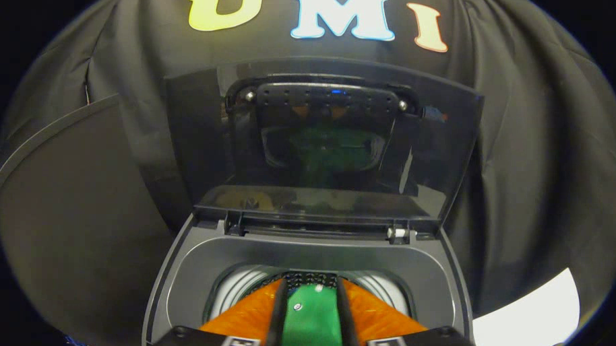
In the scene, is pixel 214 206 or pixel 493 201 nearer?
pixel 214 206

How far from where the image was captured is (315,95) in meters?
0.195

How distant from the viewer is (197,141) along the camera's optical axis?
22.9 cm

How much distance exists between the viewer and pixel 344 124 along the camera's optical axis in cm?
21.0

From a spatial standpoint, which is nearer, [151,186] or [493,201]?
[493,201]

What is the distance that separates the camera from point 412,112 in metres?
0.194

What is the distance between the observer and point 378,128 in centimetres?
20.9

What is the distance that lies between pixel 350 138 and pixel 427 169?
0.103 metres

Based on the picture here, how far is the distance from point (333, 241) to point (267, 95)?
0.678 ft

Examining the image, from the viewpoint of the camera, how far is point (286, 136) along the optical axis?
22.3cm

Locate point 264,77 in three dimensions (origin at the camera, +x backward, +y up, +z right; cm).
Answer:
(-18.9, 10.5, -4.1)

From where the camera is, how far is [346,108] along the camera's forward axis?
0.655ft

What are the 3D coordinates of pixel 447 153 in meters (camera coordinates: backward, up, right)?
(-0.215, 0.030, 0.157)

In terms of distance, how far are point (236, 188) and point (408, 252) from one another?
238 mm

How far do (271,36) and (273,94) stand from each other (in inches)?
25.34

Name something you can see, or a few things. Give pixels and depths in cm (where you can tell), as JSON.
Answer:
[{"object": "grey top-loading washing machine", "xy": [182, 281], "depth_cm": 21.4}, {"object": "black cloth wall", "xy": [527, 147]}]

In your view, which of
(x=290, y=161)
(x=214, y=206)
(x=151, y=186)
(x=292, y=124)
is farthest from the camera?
(x=151, y=186)

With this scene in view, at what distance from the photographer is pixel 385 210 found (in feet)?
0.873
